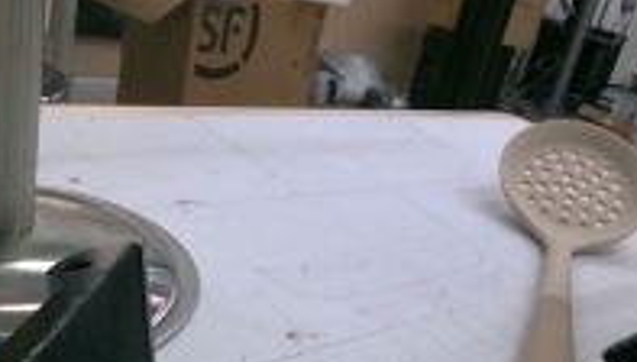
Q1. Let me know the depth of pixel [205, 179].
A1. 40.1 cm

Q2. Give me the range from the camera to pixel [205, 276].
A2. 30.0 cm

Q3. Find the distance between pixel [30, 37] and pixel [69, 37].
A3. 182.7 cm

